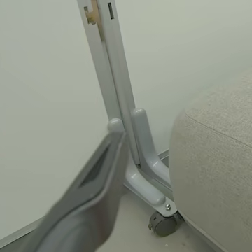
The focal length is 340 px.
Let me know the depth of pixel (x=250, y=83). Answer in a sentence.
The z-distance from the camera to pixel (x=250, y=83) is 59 cm.
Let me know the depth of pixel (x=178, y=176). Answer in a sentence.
The z-distance from the camera to pixel (x=178, y=176) is 63 cm.
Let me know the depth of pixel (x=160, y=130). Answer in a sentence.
The z-distance from the camera to pixel (x=160, y=130) is 92 cm.
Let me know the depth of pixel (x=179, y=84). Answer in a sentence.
The z-distance from the camera to pixel (x=179, y=84) is 91 cm.
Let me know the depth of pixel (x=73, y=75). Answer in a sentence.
The z-distance from the camera to pixel (x=73, y=75) is 76 cm.
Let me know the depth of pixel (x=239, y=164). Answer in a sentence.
The z-distance from the camera to pixel (x=239, y=164) is 48 cm.
